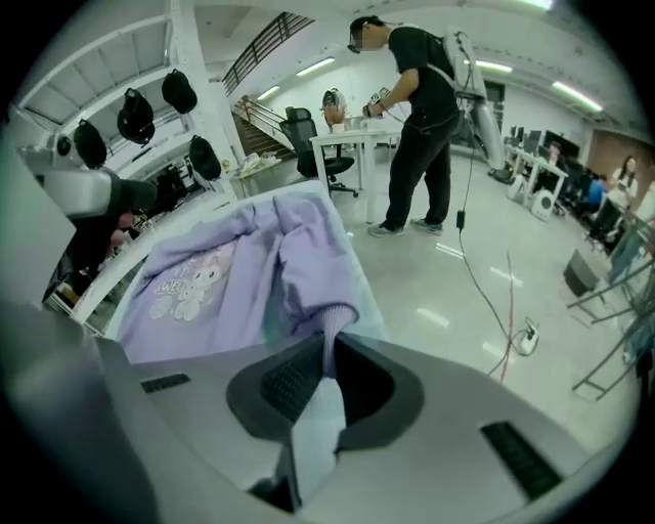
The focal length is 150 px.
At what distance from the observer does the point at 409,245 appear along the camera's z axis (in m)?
1.12

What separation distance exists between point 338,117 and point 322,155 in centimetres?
36.1

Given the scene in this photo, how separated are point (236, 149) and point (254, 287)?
3.63 m

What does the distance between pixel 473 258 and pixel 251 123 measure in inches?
237.15

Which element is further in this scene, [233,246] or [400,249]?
[400,249]

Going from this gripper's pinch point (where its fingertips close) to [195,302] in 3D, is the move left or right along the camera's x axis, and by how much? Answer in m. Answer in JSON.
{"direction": "left", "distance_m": 0.190}

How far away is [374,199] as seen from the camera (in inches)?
49.23

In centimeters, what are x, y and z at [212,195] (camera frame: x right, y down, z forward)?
(-83.9, -45.1, 91.4)

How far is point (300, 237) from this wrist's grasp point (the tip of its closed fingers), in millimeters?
153

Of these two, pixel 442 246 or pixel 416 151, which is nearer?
pixel 416 151

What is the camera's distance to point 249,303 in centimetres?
15.8

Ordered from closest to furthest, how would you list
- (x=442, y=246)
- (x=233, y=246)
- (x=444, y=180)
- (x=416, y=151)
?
(x=233, y=246), (x=416, y=151), (x=444, y=180), (x=442, y=246)

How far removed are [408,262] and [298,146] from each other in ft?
5.30

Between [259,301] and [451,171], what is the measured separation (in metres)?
3.76

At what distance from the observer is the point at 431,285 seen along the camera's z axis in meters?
0.86

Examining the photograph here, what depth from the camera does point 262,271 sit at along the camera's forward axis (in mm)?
189

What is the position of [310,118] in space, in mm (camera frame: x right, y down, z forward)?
(-223, -1708, 1491)

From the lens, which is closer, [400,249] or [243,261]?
[243,261]

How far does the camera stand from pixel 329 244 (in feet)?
0.70

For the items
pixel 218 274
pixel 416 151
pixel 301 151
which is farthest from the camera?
pixel 301 151

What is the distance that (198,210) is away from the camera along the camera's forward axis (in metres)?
0.75

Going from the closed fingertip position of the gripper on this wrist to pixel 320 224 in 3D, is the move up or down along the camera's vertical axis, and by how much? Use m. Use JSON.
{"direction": "up", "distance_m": 0.110}

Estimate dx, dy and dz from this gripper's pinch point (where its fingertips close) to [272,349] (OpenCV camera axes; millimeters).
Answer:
(-25, -1, -28)

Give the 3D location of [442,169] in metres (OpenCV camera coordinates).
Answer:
(0.779, -0.612, 0.831)

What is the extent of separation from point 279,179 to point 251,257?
186.5cm

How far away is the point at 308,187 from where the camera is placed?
427 mm

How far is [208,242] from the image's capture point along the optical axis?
27.2 cm
